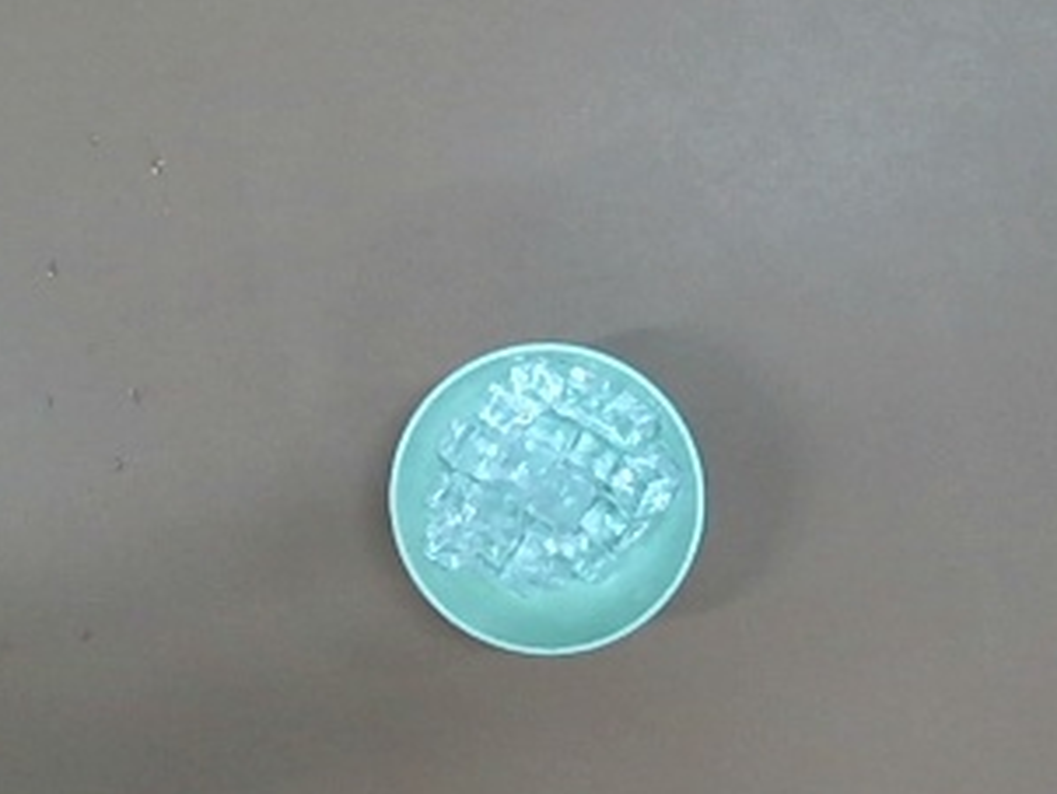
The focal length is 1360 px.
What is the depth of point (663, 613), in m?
0.636
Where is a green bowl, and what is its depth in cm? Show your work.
Pixel: (572, 617)
Opposite edges: (390, 498), (701, 498)
Span in pixels = 701 - 390 = 311 px
True span ≈ 13.5 cm
Distance from the camera = focal length × true span / span in pixels = 1360 × 13.5 / 311 = 59.0 cm
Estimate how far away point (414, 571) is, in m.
0.589
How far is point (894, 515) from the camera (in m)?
0.625
